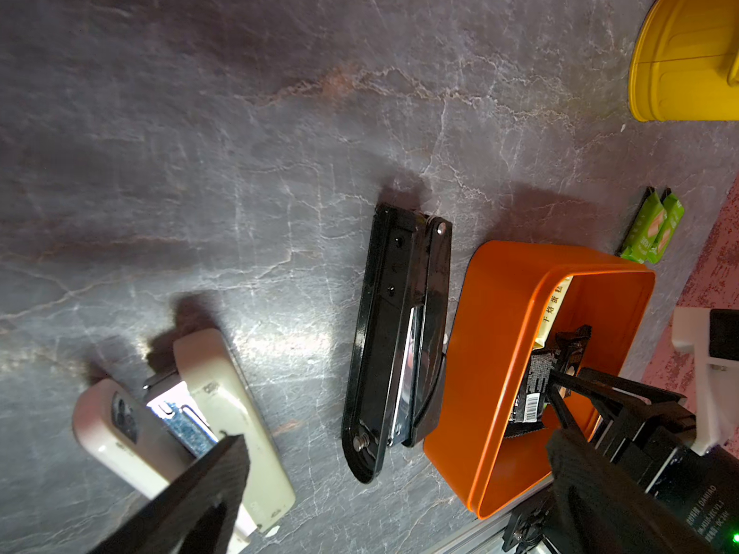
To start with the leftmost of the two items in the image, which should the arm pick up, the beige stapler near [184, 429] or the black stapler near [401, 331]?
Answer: The beige stapler
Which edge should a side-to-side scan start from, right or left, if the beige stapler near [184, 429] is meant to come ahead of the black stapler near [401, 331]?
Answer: Left
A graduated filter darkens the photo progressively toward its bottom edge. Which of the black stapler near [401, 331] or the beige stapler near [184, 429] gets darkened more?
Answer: The beige stapler
